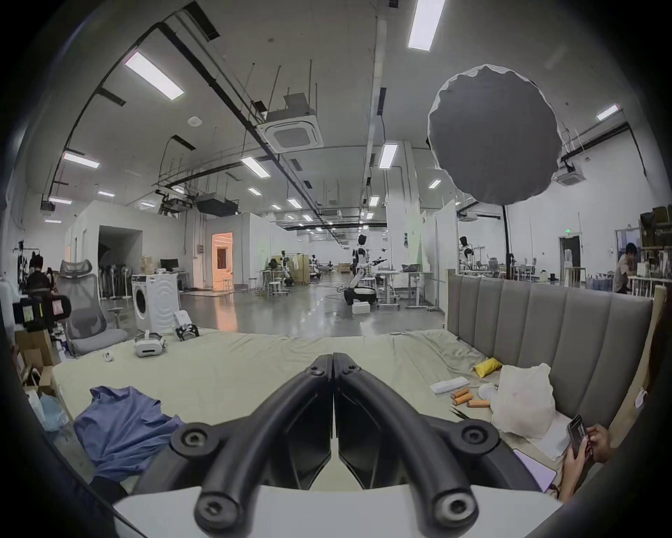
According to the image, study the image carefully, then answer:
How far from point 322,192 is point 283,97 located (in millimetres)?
4574

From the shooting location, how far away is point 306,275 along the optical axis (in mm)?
7450

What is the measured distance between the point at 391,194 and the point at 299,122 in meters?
4.192

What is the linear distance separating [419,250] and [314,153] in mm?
5360

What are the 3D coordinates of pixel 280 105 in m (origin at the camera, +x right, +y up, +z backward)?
(-1.495, 4.434, -4.045)

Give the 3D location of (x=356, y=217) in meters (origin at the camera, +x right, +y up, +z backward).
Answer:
(0.820, 2.111, -7.855)

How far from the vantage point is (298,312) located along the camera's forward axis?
3.891 m

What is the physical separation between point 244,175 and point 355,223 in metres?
4.851

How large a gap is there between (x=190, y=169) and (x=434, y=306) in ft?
30.433

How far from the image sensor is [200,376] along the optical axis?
612 millimetres

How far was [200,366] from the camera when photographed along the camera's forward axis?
69.1cm

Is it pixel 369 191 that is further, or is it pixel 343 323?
pixel 369 191

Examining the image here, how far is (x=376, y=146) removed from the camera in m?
5.989

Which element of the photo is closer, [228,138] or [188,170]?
[228,138]

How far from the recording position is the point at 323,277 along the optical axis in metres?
7.513

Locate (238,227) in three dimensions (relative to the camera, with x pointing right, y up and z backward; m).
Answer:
(-3.773, 1.630, -6.968)

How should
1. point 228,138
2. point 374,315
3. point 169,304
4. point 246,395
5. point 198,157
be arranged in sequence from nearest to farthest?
point 246,395, point 169,304, point 374,315, point 228,138, point 198,157

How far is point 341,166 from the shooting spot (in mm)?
7279

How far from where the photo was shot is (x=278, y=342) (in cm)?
107.9

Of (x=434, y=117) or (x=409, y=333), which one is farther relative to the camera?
(x=409, y=333)

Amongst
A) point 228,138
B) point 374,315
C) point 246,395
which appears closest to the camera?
point 246,395

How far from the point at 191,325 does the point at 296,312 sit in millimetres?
2888

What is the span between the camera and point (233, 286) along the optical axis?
22.576ft
